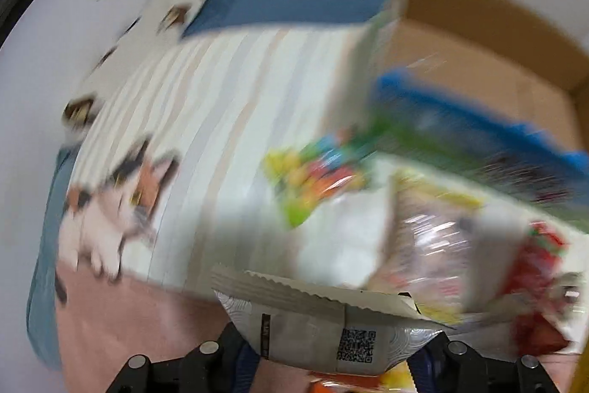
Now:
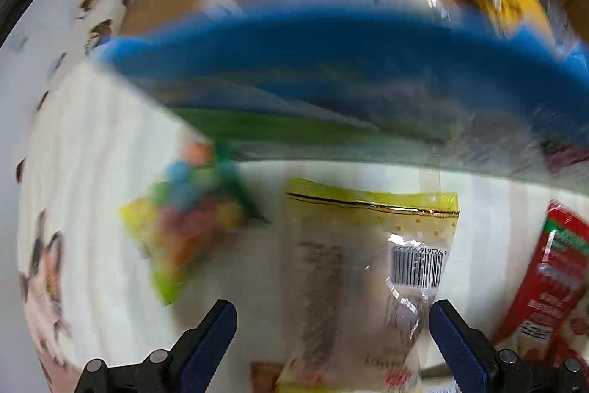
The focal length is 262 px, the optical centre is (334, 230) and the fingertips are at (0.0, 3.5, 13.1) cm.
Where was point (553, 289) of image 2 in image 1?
[535, 273]
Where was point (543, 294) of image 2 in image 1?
[527, 274]
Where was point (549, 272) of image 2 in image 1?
[532, 259]
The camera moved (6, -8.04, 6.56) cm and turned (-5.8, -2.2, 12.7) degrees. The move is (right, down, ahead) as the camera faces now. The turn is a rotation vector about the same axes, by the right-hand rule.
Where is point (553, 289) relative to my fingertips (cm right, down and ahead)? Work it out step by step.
In image 1: (535, 273)
Lens distortion: too large to triangulate
Depth ≈ 16.2 cm
Right of the camera ≈ 18.9 cm
Down from the camera ≈ 5.1 cm
Offset = (right, down, depth) - fingertips = (18.9, 5.1, 16.2) - (0.0, 3.5, 13.1) = (18.9, 1.6, 3.1) cm
Between the fingers? no
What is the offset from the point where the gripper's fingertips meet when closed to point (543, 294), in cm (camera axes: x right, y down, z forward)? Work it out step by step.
In image 1: (527, 274)
Lens distortion: too large to triangulate
Depth ≈ 16.6 cm
Right of the camera ≈ 17.9 cm
Down from the camera ≈ 5.5 cm
Offset = (right, down, depth) - fingertips = (17.9, 5.5, 16.6) - (0.0, 3.5, 13.1) = (17.9, 2.0, 3.5) cm
Between the fingers? no
